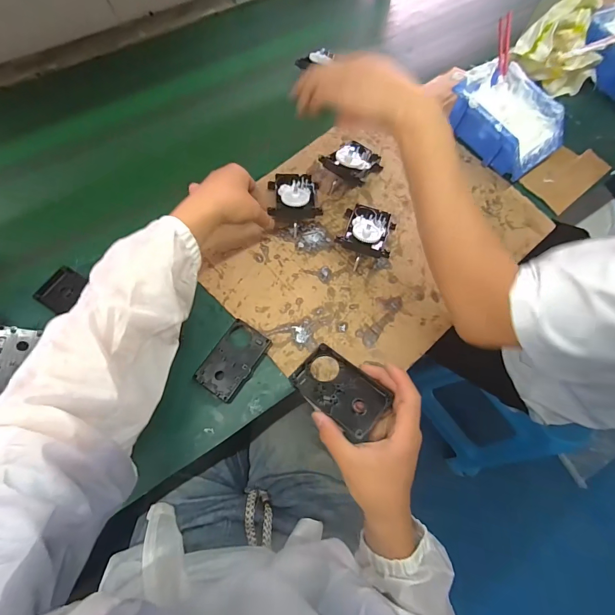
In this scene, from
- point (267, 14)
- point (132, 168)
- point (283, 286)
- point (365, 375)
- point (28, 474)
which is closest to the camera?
point (28, 474)

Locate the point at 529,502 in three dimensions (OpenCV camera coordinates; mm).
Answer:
(793, 698, 1271)

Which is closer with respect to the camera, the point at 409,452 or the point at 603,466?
the point at 409,452

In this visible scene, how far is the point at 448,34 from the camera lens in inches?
30.50

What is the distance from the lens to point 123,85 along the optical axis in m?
0.73

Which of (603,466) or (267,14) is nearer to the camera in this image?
(267,14)

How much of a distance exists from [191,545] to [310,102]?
0.63m

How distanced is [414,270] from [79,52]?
0.77m

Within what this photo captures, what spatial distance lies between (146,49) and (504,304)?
833 millimetres

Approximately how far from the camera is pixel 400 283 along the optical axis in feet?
1.79

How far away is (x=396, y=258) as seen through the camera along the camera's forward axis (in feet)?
1.85

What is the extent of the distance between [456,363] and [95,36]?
3.588 ft

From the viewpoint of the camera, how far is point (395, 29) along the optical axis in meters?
0.83

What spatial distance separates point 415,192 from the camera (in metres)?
0.40

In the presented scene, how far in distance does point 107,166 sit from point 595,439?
5.329 feet

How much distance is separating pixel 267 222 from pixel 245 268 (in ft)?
0.27

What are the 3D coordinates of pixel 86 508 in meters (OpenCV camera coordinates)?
(-0.164, 0.149, 0.264)

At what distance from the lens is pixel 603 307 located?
317 mm

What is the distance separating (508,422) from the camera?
2.688 ft

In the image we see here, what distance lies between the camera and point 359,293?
538 millimetres

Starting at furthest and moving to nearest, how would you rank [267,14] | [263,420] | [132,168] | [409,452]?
[267,14], [263,420], [132,168], [409,452]

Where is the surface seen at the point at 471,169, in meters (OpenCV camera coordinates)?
(0.293, -0.246, 0.636)

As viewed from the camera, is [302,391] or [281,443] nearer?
[302,391]
